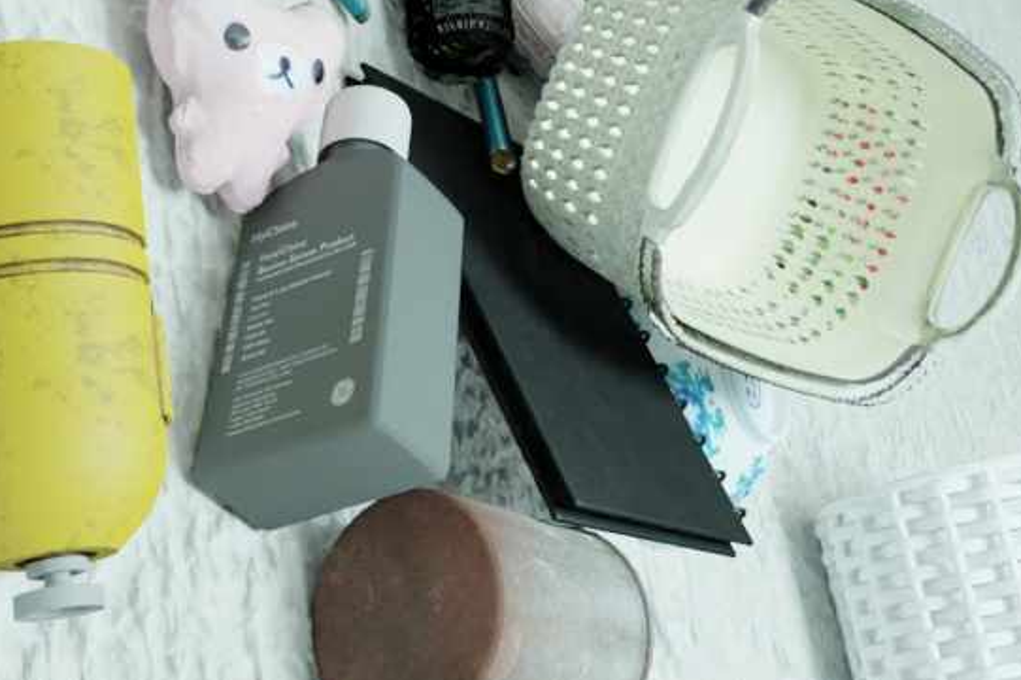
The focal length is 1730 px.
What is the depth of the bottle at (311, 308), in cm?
65.7
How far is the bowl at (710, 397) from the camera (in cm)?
90.8
